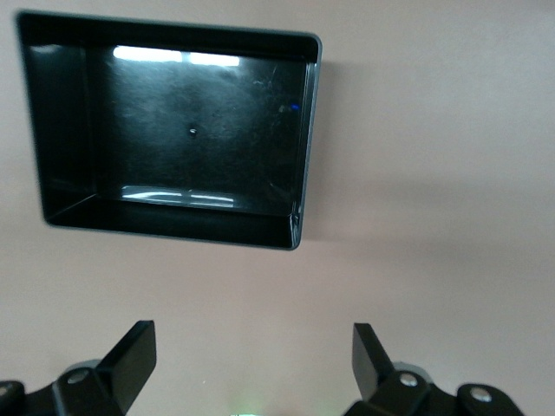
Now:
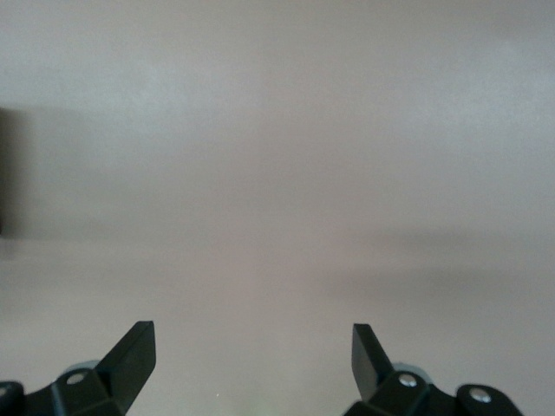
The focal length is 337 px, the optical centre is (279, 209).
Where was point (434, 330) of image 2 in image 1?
[428, 332]
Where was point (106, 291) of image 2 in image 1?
[85, 280]
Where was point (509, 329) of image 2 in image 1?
[508, 335]
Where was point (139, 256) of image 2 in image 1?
[118, 246]
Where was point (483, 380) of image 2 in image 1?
[474, 382]
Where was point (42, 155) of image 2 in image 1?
[6, 133]
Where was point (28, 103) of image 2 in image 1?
out of view
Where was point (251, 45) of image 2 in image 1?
[242, 12]
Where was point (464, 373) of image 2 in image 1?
[456, 374]
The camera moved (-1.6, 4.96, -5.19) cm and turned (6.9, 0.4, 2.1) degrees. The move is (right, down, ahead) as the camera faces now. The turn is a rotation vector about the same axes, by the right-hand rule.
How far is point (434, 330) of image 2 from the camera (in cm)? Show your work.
Match in image 1: (428, 332)
Lens distortion: small
With the camera's turn undone = (428, 332) rotated by (-6.9, -0.4, -2.1) degrees = (438, 374)
Shift in y = 374 - 330 = 44 px
Pixels from centre = 374 - 209 = 165 px
Depth = (focal length · move down - pixels from centre · move ahead) / shift = (337 · 4.96 - 165 · (-5.19)) / 44 = (1671.52 - (-856.35)) / 44 = 2527.87 / 44 = 57.5 cm
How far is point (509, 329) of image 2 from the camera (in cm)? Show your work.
Match in image 1: (508, 335)
Lens distortion: small
With the camera's turn undone = (508, 335) rotated by (-6.9, -0.4, -2.1) degrees = (522, 374)
Shift in y = 374 - 329 = 45 px
Pixels from centre = 374 - 209 = 165 px
Depth = (focal length · move down - pixels from centre · move ahead) / shift = (337 · 4.96 - 165 · (-5.19)) / 45 = (1671.52 - (-856.35)) / 45 = 2527.87 / 45 = 56.2 cm
